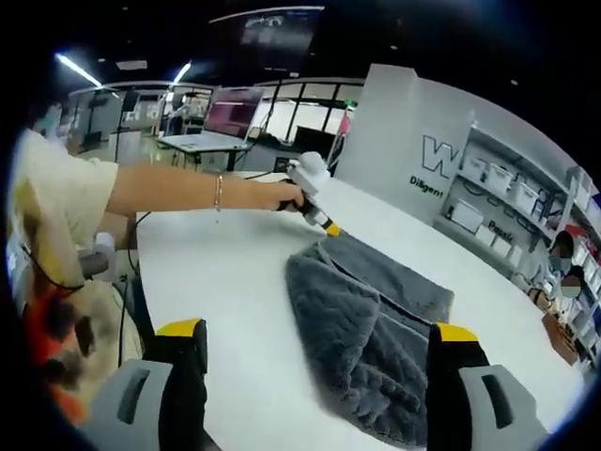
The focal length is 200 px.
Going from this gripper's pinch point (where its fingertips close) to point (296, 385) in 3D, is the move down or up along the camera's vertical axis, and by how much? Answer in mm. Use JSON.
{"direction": "down", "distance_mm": 104}

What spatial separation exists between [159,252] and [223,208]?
14.4 cm

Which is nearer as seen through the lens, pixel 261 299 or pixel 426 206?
pixel 261 299

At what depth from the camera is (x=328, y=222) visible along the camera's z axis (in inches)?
17.18

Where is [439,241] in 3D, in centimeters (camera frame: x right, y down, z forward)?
(60.5, 3.9, 79.0)

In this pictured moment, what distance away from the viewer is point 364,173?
270.6 centimetres

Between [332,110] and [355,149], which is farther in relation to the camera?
[332,110]

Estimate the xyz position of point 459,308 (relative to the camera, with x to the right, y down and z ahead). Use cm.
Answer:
(36.3, 18.3, 35.8)

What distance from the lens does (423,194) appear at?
235.8cm

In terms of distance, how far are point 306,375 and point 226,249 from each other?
251 millimetres

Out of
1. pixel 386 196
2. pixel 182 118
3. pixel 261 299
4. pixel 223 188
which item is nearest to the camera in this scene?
pixel 261 299

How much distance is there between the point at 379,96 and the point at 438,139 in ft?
3.411

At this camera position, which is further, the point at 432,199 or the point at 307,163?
the point at 432,199

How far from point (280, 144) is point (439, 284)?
280.7 centimetres

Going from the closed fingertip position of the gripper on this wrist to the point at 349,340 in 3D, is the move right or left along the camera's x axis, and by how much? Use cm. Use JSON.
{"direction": "right", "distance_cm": 3.4}

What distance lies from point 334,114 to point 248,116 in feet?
11.284

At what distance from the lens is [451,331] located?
0.078 m

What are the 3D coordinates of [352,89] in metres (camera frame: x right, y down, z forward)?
(0.807, -2.754, 3.018)

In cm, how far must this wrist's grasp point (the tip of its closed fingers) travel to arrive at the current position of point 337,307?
12.3

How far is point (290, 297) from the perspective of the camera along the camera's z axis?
0.923ft

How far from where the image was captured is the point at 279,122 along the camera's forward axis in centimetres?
432.3

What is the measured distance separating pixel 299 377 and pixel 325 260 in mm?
204

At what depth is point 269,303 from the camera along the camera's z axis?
0.861ft

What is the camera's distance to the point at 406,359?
0.195 m

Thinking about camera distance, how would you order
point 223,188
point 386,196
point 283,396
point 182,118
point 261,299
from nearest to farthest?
point 283,396 → point 261,299 → point 223,188 → point 386,196 → point 182,118

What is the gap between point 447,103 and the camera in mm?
1777

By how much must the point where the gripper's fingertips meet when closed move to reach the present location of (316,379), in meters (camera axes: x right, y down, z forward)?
(-0.004, 0.105, 0.049)
